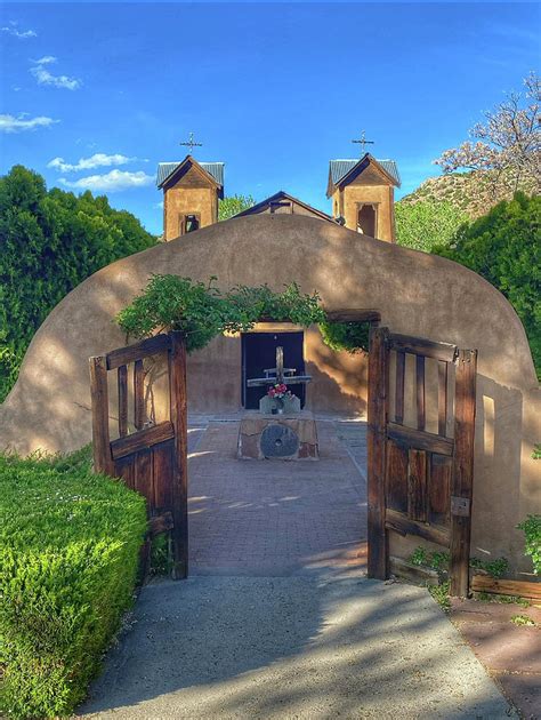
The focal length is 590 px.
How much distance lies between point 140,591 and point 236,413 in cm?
1433

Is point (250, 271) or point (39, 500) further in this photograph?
point (250, 271)

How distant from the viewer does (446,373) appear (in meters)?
6.43

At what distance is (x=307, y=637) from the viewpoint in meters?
5.39

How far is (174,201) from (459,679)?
24.1 meters

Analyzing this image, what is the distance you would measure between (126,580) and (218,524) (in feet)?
13.7

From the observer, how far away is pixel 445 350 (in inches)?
244

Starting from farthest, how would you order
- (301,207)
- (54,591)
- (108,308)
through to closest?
(301,207), (108,308), (54,591)

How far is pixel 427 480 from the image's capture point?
6.50 metres

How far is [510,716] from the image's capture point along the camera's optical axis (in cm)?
419

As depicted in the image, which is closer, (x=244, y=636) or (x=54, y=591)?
(x=54, y=591)

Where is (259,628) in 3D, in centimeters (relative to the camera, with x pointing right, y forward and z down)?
(-10, 557, 253)

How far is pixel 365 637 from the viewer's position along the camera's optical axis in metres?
5.36

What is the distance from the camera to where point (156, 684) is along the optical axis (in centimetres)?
462

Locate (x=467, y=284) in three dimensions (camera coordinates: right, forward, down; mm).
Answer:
(2337, 6984, -901)

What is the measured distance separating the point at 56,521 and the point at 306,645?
8.02 ft

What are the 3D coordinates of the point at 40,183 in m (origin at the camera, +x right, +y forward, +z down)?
(-4.13, 10.55, -3.16)

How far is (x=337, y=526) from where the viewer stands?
8938mm

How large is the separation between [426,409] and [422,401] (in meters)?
0.35

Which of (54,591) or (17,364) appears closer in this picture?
(54,591)

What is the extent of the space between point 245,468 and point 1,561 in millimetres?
9129

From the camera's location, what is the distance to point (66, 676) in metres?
4.19

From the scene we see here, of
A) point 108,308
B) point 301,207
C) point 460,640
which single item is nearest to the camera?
point 460,640
